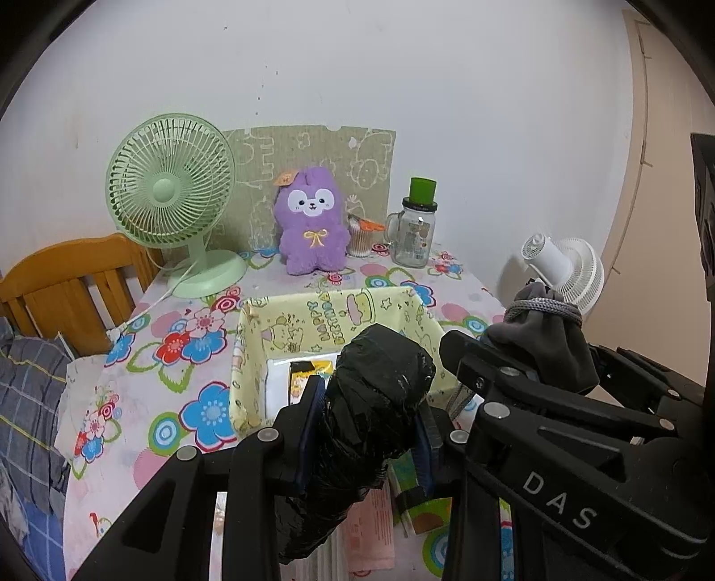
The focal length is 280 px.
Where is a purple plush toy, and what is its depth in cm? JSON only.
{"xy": [309, 206], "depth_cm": 48.5}
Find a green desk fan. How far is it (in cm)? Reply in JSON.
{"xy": [172, 172], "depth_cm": 27.4}
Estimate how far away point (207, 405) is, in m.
0.27
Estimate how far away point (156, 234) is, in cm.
31.9
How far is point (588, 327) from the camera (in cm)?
98.4
